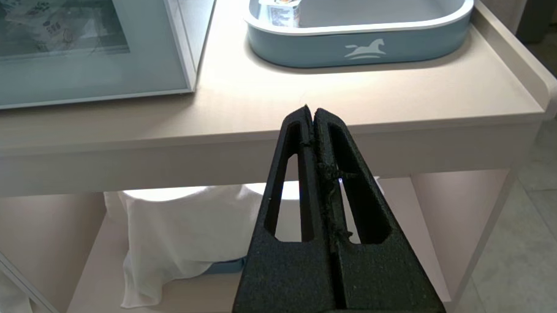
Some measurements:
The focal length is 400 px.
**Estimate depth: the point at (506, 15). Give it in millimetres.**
1075 millimetres

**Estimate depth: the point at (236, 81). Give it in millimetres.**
550 millimetres

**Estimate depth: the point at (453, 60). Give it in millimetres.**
545 millimetres

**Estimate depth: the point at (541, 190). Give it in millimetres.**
1446 millimetres

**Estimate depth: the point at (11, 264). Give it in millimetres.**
711 millimetres

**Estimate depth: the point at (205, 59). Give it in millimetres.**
595 millimetres

